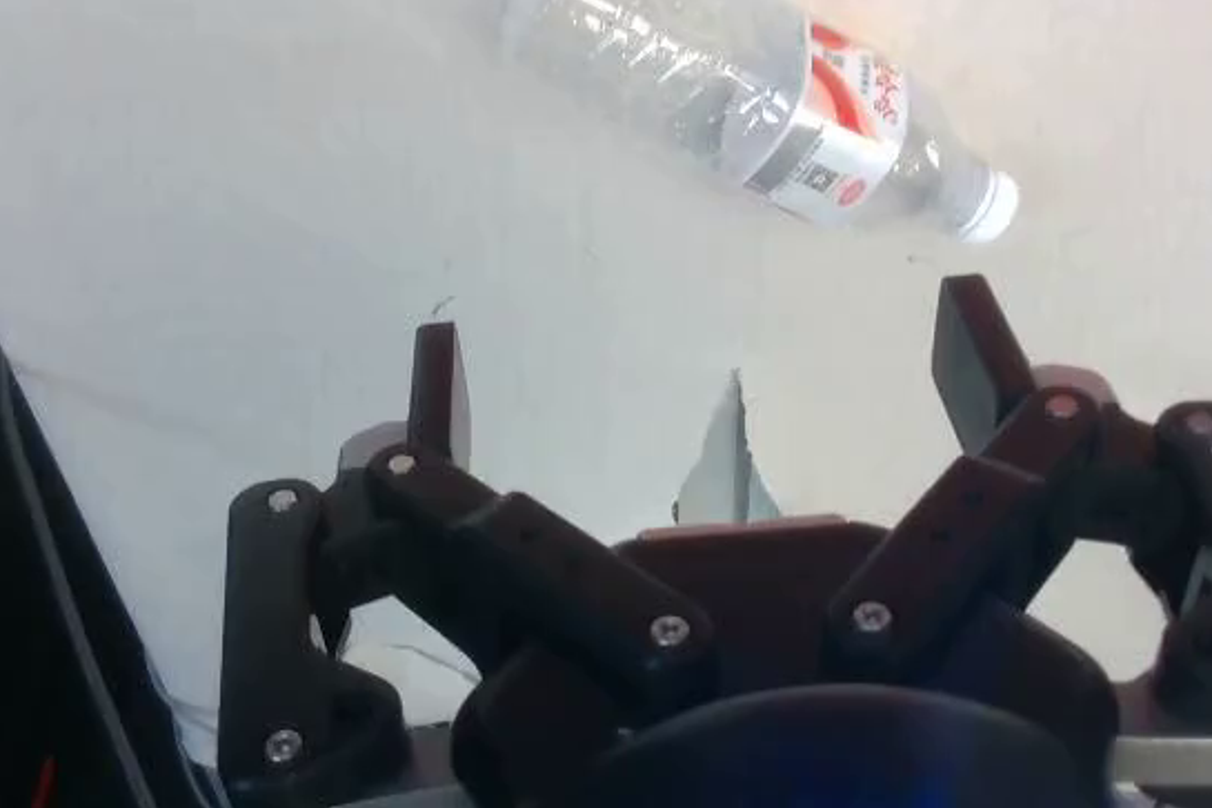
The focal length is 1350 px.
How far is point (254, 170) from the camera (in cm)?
61.5
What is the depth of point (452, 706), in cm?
89.3
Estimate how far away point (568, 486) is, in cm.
76.4
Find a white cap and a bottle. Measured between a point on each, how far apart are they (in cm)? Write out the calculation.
White cap: at (997, 212), depth ≈ 57.4 cm
Bottle: at (710, 63), depth ≈ 51.0 cm
Gap in the image plane ≈ 13.6 cm
Depth gap = 57.4 - 51.0 = 6.4 cm
Total distance = √(gap in the image plane² + depth gap²) = √(13.6² + 6.4²) = 15.0 cm
